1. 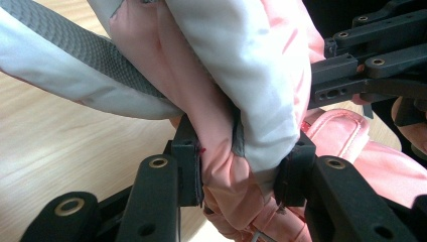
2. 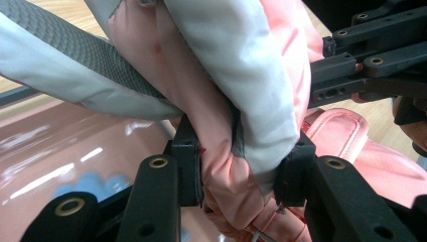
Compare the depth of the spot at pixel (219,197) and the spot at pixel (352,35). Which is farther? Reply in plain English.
It would be the spot at pixel (352,35).

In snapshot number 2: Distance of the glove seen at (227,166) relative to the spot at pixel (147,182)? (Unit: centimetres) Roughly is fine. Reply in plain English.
Best guess: 3 cm.

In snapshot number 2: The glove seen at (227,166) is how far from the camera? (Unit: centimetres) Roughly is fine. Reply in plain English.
The glove seen at (227,166) sits about 9 cm away.

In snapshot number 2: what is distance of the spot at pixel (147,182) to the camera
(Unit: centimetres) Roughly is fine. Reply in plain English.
6 cm, roughly.

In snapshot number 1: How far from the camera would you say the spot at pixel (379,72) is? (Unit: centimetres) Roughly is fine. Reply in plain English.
Depth: 10 cm.

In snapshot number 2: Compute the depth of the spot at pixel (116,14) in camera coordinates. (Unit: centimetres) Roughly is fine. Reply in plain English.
8 cm, roughly.

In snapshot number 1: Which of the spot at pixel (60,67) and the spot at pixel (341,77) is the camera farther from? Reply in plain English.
Farther: the spot at pixel (341,77)

